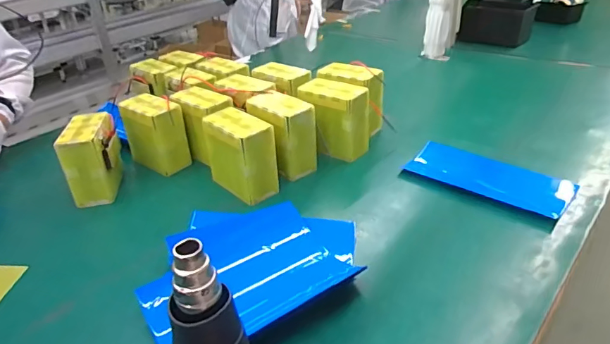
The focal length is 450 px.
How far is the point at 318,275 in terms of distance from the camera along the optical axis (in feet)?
1.942

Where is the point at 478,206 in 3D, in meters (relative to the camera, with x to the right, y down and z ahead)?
(0.307, 0.062, 0.810)

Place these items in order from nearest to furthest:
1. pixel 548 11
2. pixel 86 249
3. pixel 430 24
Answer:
pixel 86 249
pixel 430 24
pixel 548 11

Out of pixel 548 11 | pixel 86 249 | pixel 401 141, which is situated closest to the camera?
pixel 86 249

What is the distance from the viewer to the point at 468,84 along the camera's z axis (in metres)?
1.298

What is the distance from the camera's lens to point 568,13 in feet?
5.557

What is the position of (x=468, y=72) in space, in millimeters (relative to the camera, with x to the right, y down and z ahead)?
(490, -301, 1374)

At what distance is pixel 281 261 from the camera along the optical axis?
63.4 cm

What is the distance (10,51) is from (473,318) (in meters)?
1.196

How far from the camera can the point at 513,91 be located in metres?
1.224

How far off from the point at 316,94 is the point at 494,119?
457mm

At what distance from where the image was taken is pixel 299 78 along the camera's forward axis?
3.366 ft

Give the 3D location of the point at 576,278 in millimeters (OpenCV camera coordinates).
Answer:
(971, 380, 1658)

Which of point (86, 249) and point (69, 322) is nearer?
point (69, 322)

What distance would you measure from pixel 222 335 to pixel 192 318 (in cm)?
3.2

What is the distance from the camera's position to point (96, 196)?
0.855m

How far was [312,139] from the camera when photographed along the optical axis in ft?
2.938

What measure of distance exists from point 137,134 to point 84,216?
19.4cm

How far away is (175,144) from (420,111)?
61.0 cm

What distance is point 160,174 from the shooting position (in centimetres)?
95.4

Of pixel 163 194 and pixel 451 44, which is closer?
pixel 163 194

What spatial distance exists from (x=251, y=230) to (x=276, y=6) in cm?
126.2

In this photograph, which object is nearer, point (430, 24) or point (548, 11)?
point (430, 24)
